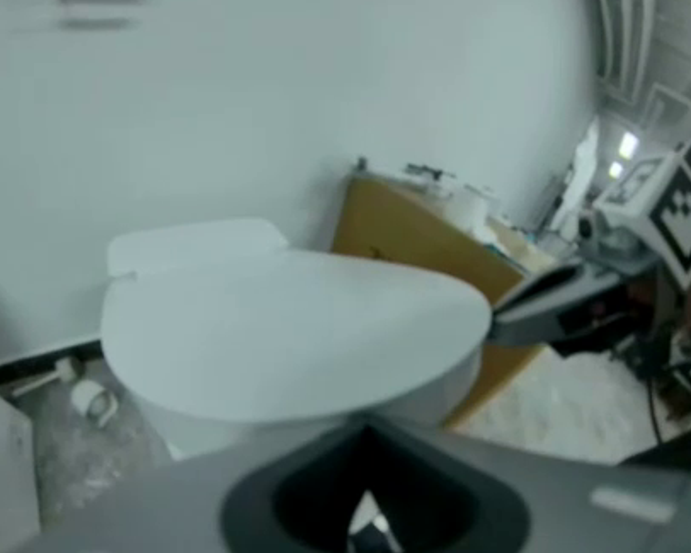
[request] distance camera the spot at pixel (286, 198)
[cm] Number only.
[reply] 82.2
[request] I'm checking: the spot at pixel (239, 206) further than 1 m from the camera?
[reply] no
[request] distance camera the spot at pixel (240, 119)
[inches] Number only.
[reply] 23.4
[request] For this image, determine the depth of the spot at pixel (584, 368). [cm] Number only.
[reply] 142.8
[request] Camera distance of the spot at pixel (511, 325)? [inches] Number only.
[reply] 6.3
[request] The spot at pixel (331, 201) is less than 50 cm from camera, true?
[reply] no
